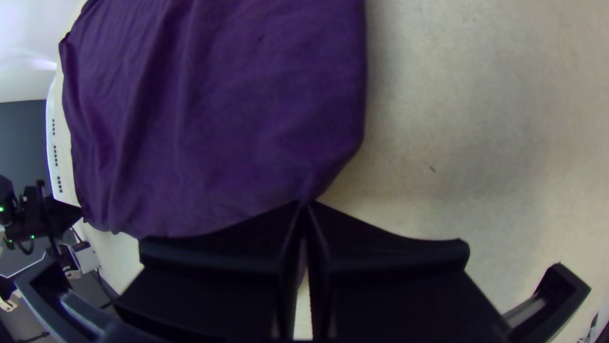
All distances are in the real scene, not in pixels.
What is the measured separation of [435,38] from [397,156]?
0.207 ft

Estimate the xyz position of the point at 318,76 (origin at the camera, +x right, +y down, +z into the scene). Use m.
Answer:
(0.007, -0.044, 0.103)

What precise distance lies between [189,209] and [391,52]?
16.2 cm

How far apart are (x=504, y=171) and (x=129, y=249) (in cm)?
39.0

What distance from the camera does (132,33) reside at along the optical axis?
16.1 centimetres

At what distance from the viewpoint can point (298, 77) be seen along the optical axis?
0.106 metres

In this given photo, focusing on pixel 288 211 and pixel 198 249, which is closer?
pixel 198 249

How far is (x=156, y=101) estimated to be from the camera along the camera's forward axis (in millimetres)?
147

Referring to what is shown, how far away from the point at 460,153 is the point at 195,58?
159 millimetres

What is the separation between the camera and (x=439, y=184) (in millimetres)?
103

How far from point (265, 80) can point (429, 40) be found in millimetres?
87

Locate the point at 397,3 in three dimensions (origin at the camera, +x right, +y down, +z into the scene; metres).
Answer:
(0.048, -0.083, 0.089)

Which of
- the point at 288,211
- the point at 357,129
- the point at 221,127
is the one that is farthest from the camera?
the point at 221,127

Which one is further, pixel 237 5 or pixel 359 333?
pixel 237 5

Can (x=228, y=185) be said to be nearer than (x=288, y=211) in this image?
No

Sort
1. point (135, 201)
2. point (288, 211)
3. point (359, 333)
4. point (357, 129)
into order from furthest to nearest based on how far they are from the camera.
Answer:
point (135, 201), point (357, 129), point (288, 211), point (359, 333)

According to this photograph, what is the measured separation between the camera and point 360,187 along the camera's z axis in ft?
0.385

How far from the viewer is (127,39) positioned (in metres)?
0.165

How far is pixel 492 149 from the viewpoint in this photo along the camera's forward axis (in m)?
0.089

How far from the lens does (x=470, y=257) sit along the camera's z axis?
0.338 feet

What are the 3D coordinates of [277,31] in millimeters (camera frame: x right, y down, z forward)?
(-14, -72, 105)

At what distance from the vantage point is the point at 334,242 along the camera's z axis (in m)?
0.054

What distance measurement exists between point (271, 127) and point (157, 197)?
0.125 meters
